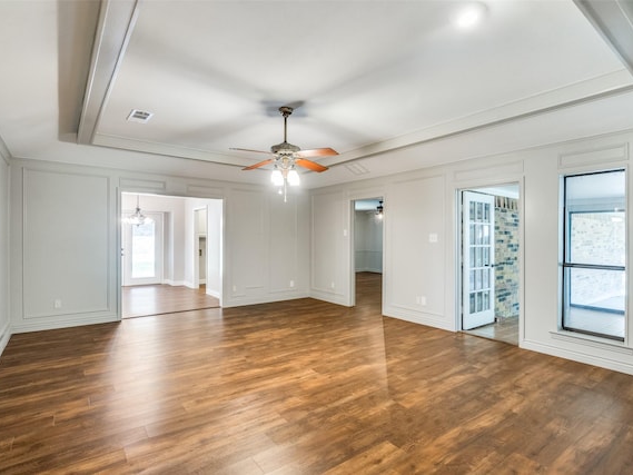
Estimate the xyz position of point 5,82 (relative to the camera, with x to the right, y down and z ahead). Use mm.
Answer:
(-2367, -1177, 2758)

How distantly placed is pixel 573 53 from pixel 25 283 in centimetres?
682

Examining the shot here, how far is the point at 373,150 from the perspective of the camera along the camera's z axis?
5.03 meters

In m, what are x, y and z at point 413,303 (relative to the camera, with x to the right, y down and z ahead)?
(1.57, 1.06, 5.67)

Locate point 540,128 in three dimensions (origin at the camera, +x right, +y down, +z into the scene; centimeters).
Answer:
(240, -117, 373)

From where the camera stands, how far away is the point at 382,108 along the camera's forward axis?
3615mm

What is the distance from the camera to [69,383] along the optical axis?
11.0ft

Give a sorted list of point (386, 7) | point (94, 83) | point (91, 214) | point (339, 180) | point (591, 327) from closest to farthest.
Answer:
point (386, 7) < point (94, 83) < point (591, 327) < point (91, 214) < point (339, 180)

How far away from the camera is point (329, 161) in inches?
230

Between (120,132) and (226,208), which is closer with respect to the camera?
(120,132)

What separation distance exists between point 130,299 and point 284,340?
15.5 ft

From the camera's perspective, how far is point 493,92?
3.20 metres

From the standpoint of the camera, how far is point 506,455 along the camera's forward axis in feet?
7.24

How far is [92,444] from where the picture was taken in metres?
2.38

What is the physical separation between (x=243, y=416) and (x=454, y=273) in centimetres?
357

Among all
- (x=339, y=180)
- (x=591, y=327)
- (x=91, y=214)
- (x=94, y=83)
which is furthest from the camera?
(x=339, y=180)

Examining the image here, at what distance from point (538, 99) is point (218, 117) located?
10.5ft

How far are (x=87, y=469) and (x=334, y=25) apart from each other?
10.1ft

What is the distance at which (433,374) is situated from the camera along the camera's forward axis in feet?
11.5

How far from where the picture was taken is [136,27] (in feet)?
7.48

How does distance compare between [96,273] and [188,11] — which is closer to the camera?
[188,11]

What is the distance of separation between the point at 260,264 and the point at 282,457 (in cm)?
522

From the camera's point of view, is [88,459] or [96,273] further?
[96,273]
